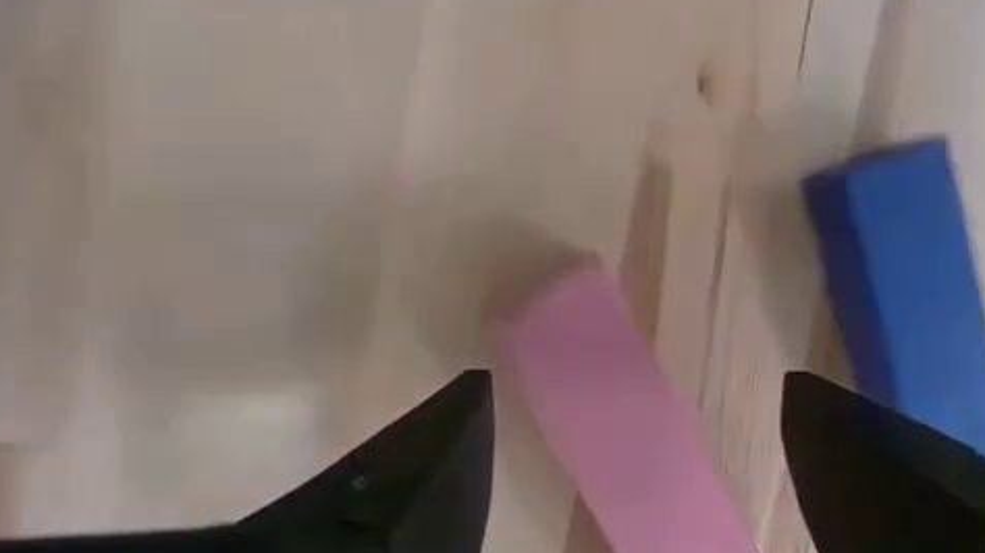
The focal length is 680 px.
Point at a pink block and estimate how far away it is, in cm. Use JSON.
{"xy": [587, 377], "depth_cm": 11.6}
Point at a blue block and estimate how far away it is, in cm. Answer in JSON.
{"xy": [882, 200], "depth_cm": 12.5}
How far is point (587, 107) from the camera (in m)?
0.126
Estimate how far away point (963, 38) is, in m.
0.142
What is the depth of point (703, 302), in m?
0.135
